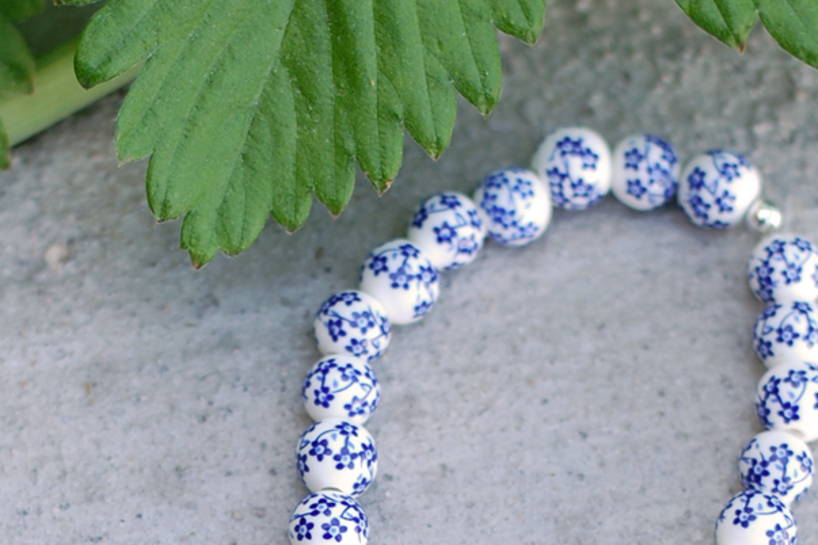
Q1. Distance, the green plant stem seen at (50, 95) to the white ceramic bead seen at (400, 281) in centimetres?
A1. 4.5

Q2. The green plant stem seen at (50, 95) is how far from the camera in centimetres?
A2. 21.0

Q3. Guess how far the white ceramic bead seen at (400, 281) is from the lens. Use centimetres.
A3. 19.7

